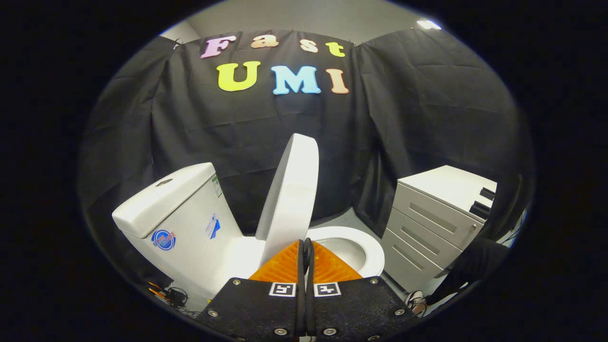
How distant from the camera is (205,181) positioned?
1.091ft

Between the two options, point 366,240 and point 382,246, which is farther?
point 382,246

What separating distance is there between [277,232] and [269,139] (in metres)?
0.955

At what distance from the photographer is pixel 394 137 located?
103.9 cm

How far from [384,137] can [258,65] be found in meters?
1.194

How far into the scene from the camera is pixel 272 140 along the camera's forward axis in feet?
3.305

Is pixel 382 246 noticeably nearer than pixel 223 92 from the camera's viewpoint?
Yes

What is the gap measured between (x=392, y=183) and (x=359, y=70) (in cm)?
130.0

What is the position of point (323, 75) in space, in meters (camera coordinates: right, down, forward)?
(0.127, -0.993, 1.054)

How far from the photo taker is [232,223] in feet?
1.458

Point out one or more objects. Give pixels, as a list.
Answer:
- flush button (164, 182)
- shoe (417, 301)

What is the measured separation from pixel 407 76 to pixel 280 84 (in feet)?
3.289

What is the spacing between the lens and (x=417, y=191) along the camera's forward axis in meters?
0.449

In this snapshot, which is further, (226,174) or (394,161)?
(394,161)

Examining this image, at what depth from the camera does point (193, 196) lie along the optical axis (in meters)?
0.262

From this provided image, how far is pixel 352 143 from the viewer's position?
1.279m

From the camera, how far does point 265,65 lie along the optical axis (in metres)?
0.863

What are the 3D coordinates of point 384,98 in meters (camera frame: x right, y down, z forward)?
(0.634, -0.757, 1.033)
